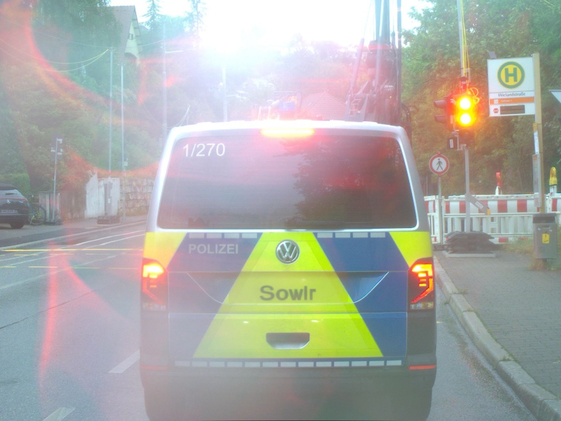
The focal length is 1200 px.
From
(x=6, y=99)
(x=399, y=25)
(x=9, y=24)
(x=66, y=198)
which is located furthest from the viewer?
(x=399, y=25)

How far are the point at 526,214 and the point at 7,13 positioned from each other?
27175mm

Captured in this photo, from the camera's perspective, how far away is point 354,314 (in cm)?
698

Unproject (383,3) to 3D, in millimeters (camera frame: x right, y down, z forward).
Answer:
(4950, -9853, 57464)

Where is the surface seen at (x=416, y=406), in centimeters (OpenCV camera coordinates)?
(80, 114, 703)

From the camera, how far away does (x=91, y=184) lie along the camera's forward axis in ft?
145

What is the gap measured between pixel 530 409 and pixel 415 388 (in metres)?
1.73

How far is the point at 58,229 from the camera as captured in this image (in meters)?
36.6

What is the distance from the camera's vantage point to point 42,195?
1620 inches

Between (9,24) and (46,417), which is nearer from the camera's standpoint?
(46,417)

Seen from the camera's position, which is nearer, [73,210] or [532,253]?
[532,253]

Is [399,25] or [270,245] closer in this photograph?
[270,245]

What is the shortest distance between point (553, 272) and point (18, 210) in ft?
71.7

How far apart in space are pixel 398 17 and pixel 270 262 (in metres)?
52.1

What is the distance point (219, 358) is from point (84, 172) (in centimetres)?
3717

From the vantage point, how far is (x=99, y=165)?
45.3 m

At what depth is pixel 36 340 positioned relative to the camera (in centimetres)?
1188

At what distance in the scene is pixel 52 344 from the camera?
1164 cm

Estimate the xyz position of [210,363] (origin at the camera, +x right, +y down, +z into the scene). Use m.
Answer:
(-0.41, 0.89, 7.03)

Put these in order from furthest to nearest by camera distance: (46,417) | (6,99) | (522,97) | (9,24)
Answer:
(9,24), (6,99), (522,97), (46,417)

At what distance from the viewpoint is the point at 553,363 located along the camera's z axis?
32.9 ft

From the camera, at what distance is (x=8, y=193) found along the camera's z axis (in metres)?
36.8

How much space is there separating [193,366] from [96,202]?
39.9 metres
